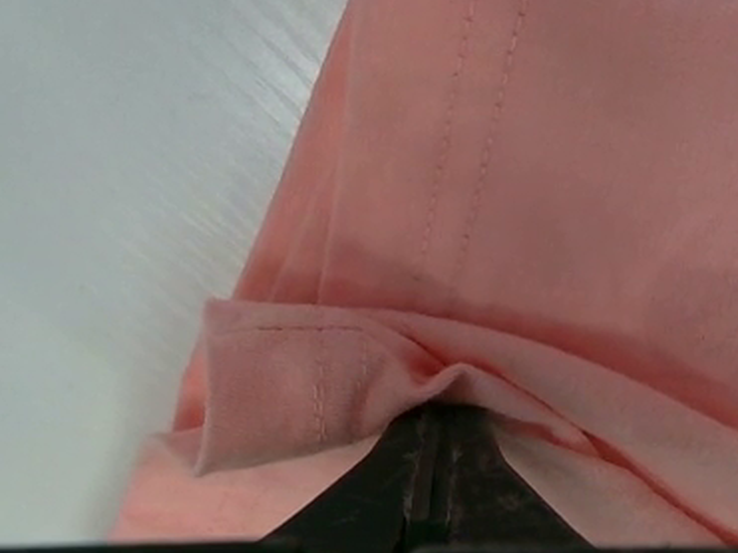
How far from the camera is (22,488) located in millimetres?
197

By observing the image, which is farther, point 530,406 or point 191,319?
point 191,319

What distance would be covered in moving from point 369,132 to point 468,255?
2.6 centimetres

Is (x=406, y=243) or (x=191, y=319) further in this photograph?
(x=191, y=319)

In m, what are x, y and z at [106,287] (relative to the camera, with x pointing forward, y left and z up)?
(0.164, 0.052, -0.002)

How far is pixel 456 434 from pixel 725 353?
0.048 meters

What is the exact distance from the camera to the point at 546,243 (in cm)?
12.7

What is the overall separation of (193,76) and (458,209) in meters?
0.051

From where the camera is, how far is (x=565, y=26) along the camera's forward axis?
0.368 ft

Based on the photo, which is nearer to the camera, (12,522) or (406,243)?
(406,243)

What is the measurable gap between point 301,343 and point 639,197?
0.063 metres

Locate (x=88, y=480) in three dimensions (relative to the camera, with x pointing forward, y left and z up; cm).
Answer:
(18.9, 6.5, -4.8)

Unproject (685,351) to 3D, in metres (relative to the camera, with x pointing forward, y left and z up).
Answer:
(0.126, -0.054, -0.013)

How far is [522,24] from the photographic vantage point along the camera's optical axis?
114mm

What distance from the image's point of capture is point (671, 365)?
128 millimetres

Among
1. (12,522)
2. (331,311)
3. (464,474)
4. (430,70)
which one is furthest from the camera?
(12,522)

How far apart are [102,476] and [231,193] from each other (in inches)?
3.26

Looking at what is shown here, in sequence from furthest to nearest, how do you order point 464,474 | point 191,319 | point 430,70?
point 191,319 > point 430,70 > point 464,474

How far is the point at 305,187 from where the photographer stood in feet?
0.459

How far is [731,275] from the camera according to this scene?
118 mm

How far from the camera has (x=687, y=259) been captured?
0.120 m

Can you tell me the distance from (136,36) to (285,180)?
0.111ft

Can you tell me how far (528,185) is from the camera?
124mm
